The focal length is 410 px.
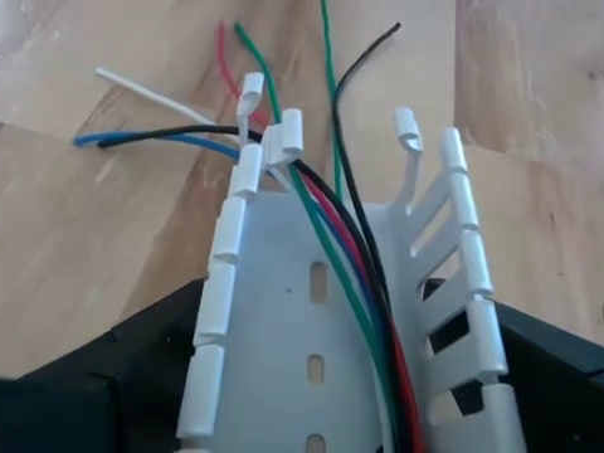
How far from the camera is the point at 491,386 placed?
79 millimetres

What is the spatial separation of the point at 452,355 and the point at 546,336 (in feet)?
0.074

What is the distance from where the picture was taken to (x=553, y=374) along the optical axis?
0.213 feet

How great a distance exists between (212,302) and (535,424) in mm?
60

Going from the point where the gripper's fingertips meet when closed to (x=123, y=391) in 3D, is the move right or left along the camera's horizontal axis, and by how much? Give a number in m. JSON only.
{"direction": "left", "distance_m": 0.032}

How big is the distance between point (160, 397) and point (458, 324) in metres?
0.064

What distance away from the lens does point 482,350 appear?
8.0 cm

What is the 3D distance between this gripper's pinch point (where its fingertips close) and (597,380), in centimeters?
6.3

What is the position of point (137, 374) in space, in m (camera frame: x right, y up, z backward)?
(-0.026, -0.023, -0.063)

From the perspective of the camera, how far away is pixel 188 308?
85mm

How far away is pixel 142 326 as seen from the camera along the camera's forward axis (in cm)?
7.4

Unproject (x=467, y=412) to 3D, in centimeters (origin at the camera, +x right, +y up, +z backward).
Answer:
(3.6, -4.0, -8.8)

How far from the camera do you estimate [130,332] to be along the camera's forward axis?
0.072m

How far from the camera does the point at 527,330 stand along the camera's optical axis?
76mm

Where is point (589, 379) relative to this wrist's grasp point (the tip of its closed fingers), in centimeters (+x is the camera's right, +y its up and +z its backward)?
(3.5, -0.2, 5.1)

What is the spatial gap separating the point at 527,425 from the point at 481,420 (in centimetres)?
1.1

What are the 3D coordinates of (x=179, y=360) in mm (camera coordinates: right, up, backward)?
(-24, -26, -78)

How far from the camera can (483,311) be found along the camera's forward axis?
83 mm

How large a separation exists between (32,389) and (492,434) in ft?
0.250

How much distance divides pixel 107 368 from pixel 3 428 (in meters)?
0.024

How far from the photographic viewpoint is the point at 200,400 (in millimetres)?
66
